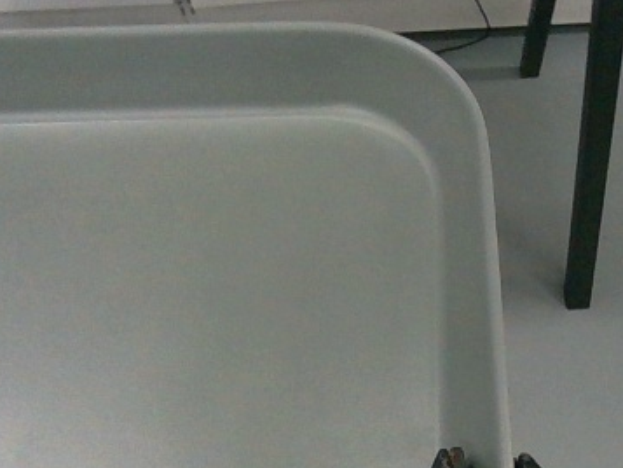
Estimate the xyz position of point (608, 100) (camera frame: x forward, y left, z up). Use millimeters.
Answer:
(851, -369, 168)

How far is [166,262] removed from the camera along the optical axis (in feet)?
0.43

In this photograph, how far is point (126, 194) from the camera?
0.14m

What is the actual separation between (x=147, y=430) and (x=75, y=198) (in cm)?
5.6

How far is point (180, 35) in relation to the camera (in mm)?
167

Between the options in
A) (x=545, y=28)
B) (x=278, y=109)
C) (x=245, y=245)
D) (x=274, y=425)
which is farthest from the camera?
(x=545, y=28)

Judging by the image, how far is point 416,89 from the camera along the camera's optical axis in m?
0.14

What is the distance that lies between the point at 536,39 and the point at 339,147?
124.3cm

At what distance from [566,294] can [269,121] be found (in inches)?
37.95

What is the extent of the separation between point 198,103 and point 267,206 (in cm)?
3.6

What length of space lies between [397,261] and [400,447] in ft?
0.11

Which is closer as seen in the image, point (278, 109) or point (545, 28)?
point (278, 109)

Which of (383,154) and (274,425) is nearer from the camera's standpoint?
(274,425)

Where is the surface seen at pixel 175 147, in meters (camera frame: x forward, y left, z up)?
(0.150, 0.027, 0.017)

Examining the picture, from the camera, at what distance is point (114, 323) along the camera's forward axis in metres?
0.12

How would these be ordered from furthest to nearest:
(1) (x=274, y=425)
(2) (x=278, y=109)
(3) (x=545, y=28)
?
1. (3) (x=545, y=28)
2. (2) (x=278, y=109)
3. (1) (x=274, y=425)

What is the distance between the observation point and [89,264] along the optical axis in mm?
133

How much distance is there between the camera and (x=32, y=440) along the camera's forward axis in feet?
0.37

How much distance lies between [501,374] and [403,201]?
0.04 meters

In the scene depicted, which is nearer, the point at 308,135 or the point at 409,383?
the point at 409,383

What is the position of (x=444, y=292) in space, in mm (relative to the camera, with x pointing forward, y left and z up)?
(130, -25, -11)

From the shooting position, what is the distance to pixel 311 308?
0.398 feet

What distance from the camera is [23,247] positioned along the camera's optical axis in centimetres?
14.2
